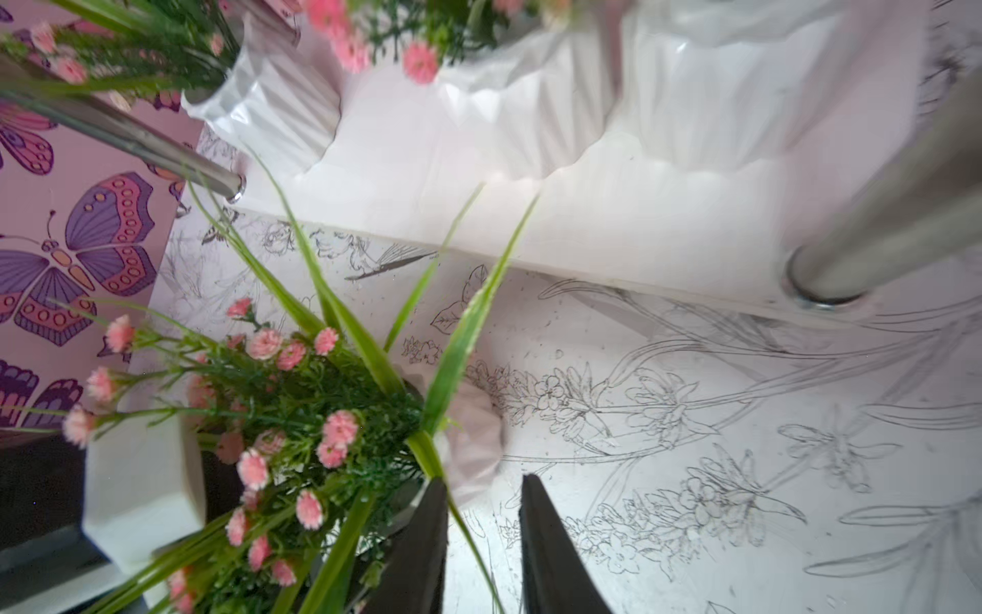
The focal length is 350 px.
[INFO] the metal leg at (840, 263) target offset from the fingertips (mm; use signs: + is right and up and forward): +125, +45, +52
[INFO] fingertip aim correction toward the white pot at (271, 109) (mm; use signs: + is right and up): -163, +92
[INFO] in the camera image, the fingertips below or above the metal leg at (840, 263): below
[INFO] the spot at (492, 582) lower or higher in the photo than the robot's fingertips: lower
